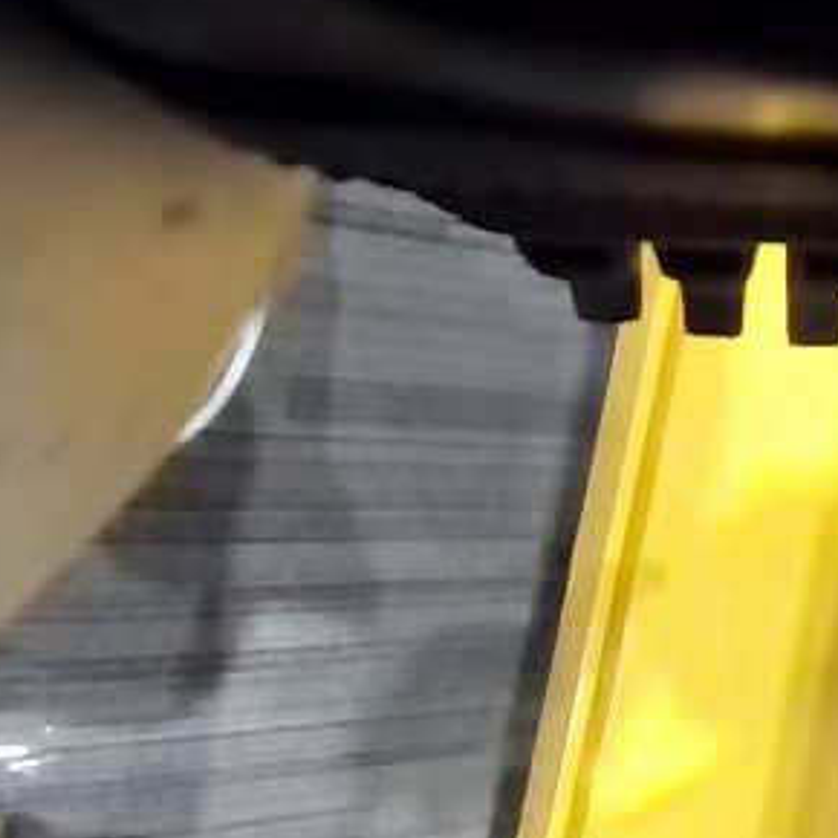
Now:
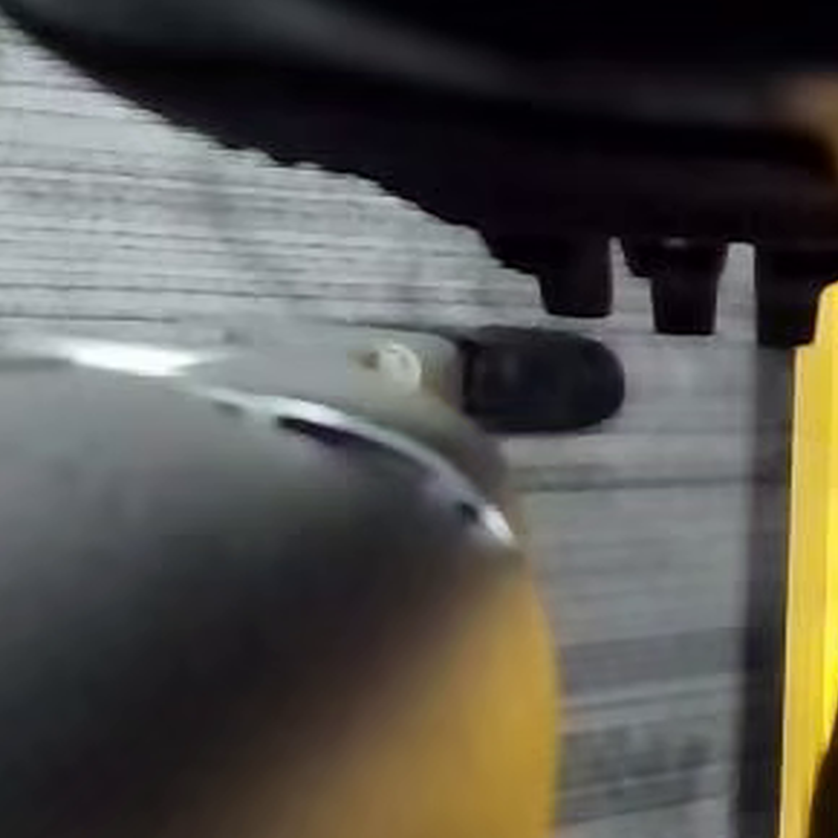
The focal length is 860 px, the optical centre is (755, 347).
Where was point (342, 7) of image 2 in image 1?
on the gripper
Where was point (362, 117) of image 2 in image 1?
on the gripper
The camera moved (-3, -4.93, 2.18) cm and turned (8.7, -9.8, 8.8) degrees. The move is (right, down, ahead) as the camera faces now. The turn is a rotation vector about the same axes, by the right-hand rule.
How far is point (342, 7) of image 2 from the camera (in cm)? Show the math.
Match in image 1: it moves with the camera, so can't triangulate
Estimated depth ≈ 4.7 cm
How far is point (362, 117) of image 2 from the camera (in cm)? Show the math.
Match in image 1: it moves with the camera, so can't triangulate
Estimated depth ≈ 5.8 cm
